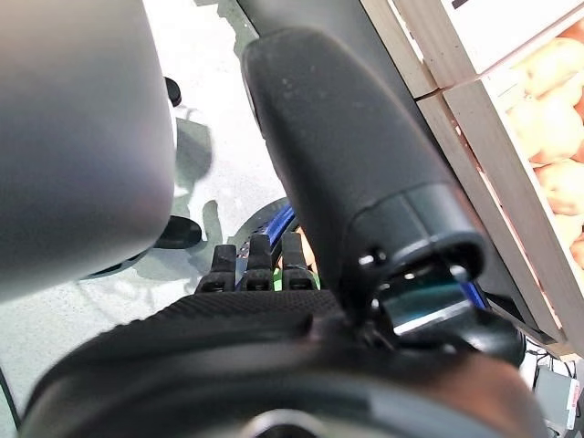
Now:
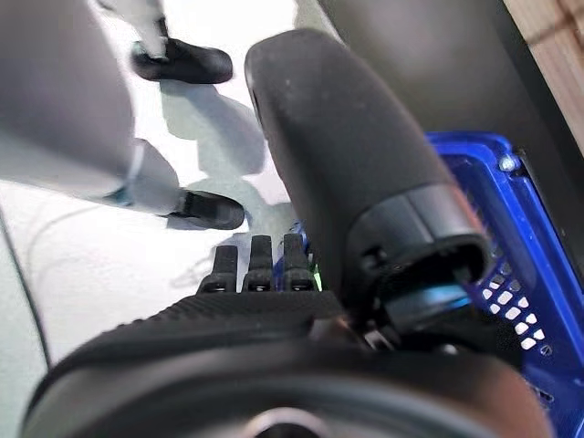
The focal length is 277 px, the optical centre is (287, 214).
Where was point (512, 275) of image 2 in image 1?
hidden
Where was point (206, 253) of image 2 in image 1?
[163, 274]
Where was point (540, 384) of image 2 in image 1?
hidden
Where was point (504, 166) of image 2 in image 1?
hidden
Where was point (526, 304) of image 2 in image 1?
hidden
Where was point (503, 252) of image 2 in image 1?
hidden
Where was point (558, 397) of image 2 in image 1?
hidden
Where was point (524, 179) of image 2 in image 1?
hidden
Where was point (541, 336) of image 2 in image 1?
hidden
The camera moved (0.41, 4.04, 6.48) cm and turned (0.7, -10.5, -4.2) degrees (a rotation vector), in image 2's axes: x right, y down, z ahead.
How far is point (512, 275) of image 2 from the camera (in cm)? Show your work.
Match in image 1: hidden, so can't triangulate
Estimated depth ≈ 32.6 cm
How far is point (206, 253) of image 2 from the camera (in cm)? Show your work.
Match in image 1: (163, 274)
Lens distortion: small
Corrected for the turn = (163, 274) rotated by (-0.7, 10.5, 4.2) degrees = (216, 267)
Parallax in y = 267 − 253 = 14 px
Pixels from centre = 267 − 214 = 53 px
Depth = (focal length × move down − pixels from centre × move ahead) / parallax = (277 × 4.04 − 53 × 6.48) / 14 = (1119.08 − 343.44) / 14 = 775.64 / 14 = 55.4 cm
